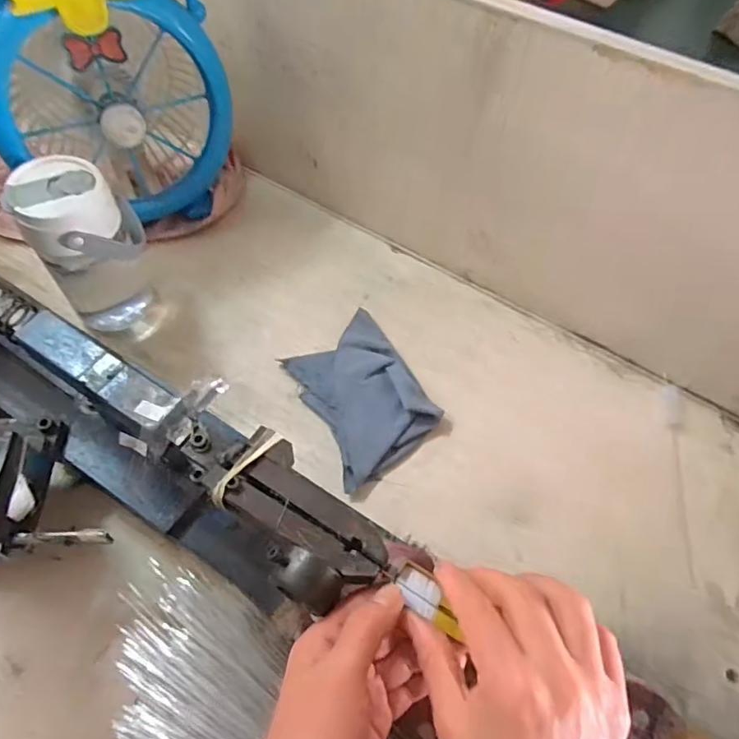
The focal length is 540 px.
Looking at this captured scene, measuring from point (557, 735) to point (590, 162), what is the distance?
43.3 centimetres

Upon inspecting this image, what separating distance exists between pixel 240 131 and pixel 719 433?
0.632 m

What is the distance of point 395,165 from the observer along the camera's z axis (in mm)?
618

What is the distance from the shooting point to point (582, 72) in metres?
0.433

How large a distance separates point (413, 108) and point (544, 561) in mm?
447

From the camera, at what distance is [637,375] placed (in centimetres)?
58.6

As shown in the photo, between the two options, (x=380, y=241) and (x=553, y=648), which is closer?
(x=553, y=648)

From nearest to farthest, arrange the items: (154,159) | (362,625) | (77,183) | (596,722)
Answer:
(596,722) < (362,625) < (77,183) < (154,159)

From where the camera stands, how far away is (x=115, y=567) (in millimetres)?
443

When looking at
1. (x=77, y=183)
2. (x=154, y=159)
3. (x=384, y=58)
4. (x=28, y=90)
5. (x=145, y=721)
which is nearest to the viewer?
(x=145, y=721)

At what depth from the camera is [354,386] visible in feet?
1.755

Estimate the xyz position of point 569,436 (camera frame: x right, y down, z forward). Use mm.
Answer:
(194, 65, 531)

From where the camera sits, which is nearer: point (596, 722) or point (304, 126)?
point (596, 722)

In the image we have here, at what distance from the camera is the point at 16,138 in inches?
20.33

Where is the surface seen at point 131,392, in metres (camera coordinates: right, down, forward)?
(-0.154, 0.015, 0.351)

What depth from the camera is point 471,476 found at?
0.508 meters

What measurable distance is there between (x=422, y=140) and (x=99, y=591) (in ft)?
1.705

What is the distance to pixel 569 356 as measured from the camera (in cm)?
58.9

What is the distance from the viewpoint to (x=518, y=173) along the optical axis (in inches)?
21.03

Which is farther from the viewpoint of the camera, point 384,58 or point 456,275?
point 456,275

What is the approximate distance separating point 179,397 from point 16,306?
15.3 cm

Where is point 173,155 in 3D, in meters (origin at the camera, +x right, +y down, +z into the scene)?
(-0.241, -0.261, 0.679)

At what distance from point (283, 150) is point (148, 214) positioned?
0.177m
